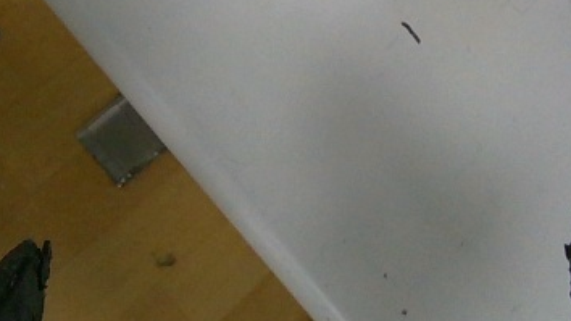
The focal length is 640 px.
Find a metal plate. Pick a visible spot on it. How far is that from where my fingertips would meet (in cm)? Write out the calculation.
Where the fingertips would meet: at (280, 243), depth ≈ 10.0 cm
Metal plate: at (120, 142), depth ≈ 101.4 cm
Ahead = object depth − fingertip depth = 101.4 − 10.0 = 91.4 cm
Right of the fingertips ≈ -18.0 cm
Down from the fingertips ≈ 4.6 cm
Total distance = √(ahead² + right² + down²) = √(91.4² + (-18.0)² + 4.6²) = 93.3 cm
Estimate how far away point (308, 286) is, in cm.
31.8
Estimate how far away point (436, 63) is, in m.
0.359
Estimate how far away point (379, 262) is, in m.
0.333
